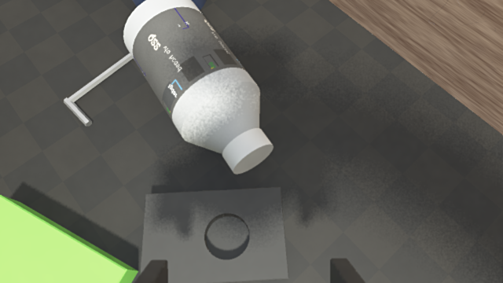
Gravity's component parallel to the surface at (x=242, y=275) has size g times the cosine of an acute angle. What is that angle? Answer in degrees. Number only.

90

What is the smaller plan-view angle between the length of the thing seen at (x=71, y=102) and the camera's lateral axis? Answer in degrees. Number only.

46

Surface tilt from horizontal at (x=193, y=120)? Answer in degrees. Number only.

57

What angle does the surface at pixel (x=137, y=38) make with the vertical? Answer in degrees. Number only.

41

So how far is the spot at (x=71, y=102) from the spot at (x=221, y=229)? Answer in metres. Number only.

0.15

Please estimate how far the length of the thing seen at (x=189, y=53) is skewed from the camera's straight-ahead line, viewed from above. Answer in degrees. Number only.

33

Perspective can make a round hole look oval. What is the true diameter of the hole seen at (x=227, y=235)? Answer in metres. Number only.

0.03

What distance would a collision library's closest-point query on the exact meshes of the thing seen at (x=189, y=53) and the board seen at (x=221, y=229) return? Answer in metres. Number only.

0.01

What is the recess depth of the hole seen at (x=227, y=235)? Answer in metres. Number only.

0.01

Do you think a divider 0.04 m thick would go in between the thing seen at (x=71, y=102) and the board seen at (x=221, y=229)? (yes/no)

Yes.

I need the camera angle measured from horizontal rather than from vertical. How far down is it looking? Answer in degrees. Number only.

66

